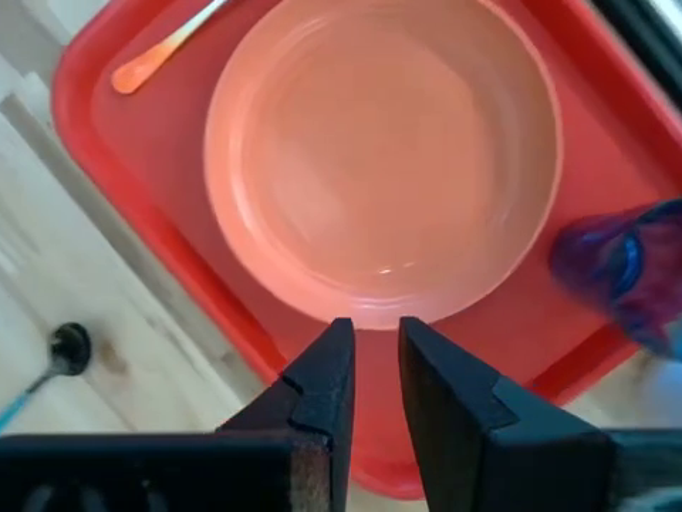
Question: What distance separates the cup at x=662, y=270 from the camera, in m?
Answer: 0.331 meters

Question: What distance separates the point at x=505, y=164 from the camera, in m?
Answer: 0.342 meters

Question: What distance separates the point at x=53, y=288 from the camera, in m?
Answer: 0.388 meters

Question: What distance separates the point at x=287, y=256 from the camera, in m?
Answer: 0.352 meters

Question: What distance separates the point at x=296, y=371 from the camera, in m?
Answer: 0.076 meters

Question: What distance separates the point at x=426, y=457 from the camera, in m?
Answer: 0.085 meters

